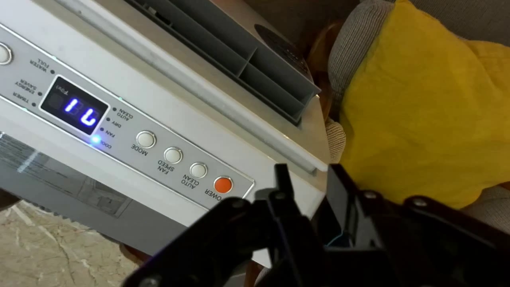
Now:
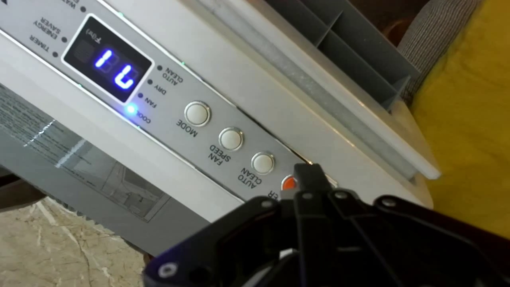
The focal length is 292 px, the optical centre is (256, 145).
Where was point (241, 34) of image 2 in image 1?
[174, 79]
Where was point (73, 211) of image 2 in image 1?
[49, 212]
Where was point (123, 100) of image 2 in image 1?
[89, 133]
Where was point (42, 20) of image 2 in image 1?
[21, 81]
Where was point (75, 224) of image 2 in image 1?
[51, 223]
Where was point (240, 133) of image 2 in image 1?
[179, 150]
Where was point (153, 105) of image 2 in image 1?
[112, 135]
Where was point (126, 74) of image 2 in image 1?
[89, 115]
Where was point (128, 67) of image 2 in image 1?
[90, 110]
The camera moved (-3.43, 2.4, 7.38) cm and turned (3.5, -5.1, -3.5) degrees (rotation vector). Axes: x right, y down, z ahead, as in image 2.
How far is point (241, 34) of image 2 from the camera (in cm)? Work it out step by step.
In image 1: (174, 79)
Lens distortion: small
Without the rotation = (174, 79) rotated by (-3.5, 5.1, 3.5) degrees = (206, 95)
Shift in y = 95 − 34 = 61 px
Pixels from centre = 95 − 145 = -50 px
Depth = (focal length × move down − pixels from centre × move ahead) ÷ shift = (292 × 2.4 − (-50) × 7.38) ÷ 61 = (700.8 − (-369)) ÷ 61 = 1069.8 ÷ 61 = 17.5 cm
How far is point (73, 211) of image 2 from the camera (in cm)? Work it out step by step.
In image 1: (49, 212)
Lens distortion: small
Without the rotation = (49, 212) rotated by (-3.5, 5.1, 3.5) degrees = (79, 215)
Shift in x = 79 − 73 = 6 px, too small to triangulate
Depth ≈ 55.0 cm
